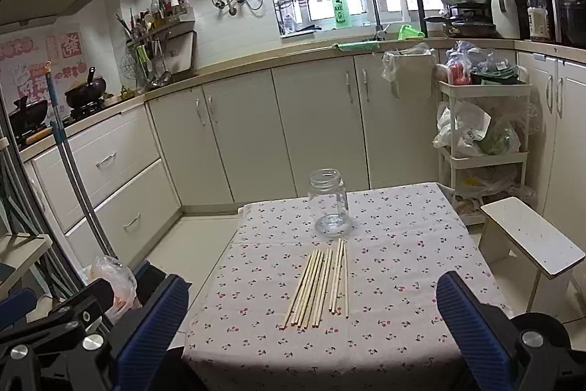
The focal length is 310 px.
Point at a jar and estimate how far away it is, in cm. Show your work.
Location: (328, 203)
Edges: (309, 204), (346, 198)
Apparent span = sqrt((346 - 309)^2 + (204 - 198)^2) = 37 px
True span: about 8.1 cm
Distance = focal length * true span / apparent span = 310 * 8.1 / 37 = 67.9 cm
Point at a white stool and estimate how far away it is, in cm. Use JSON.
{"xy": [513, 223], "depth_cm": 79.9}
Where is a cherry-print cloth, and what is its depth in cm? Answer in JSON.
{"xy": [394, 349], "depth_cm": 37.1}
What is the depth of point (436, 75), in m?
1.077
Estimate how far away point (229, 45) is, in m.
1.769
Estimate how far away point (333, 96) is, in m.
1.305
